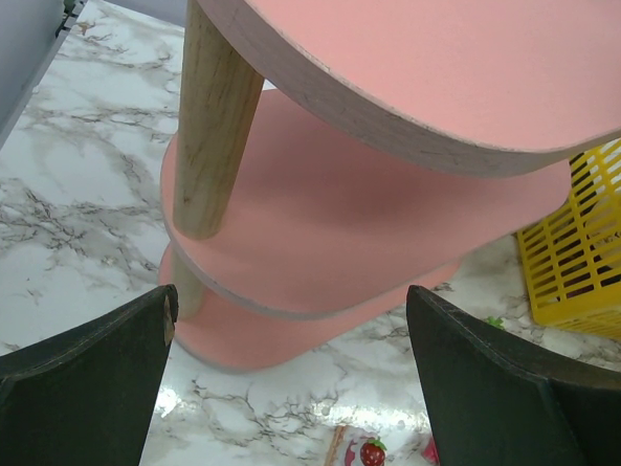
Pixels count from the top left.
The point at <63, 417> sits 8.1 centimeters from the camera.
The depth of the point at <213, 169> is 18.8 centimeters.
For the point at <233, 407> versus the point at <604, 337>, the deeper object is the point at <604, 337>.
